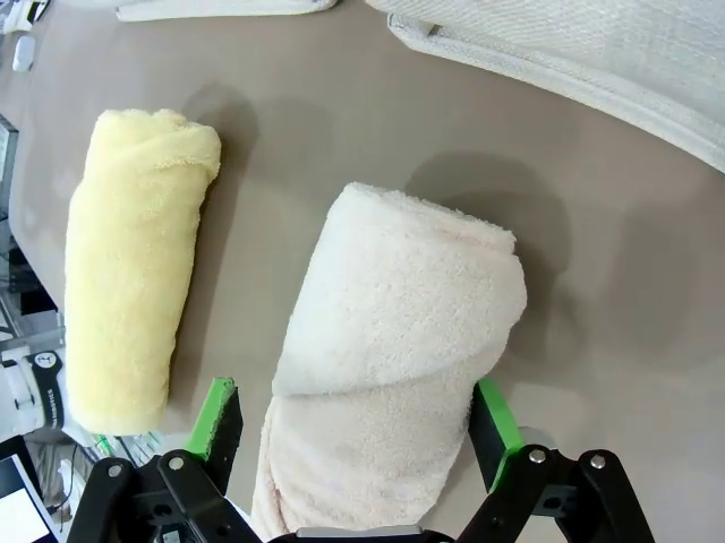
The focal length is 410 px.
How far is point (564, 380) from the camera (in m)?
0.15
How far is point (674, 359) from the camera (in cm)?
13.1
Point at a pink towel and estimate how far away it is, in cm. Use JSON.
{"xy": [395, 328], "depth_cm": 11.4}
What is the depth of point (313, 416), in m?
0.13
